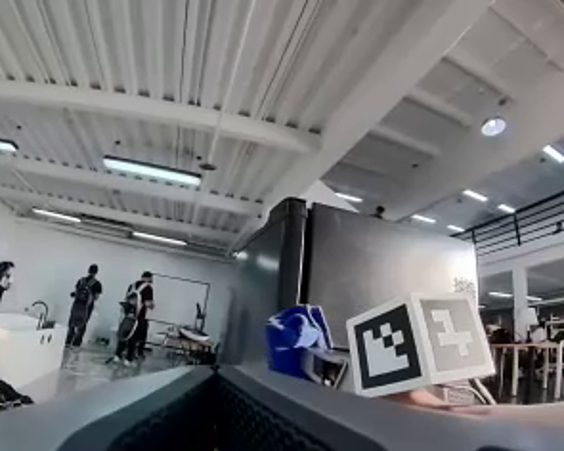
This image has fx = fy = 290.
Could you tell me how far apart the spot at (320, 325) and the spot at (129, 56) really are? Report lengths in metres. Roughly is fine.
approximately 2.5 meters
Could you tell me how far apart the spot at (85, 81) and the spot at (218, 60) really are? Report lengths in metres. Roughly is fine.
approximately 1.3 meters
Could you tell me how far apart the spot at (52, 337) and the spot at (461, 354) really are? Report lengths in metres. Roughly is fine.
approximately 3.9 meters
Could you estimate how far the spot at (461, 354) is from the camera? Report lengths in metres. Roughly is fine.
approximately 0.2 meters
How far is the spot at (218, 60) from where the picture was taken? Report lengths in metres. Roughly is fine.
approximately 2.1 meters
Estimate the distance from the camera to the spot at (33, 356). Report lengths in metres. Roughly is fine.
approximately 2.2 meters
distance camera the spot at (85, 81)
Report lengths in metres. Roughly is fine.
approximately 2.1 meters
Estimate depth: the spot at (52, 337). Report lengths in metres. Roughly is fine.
approximately 2.6 meters
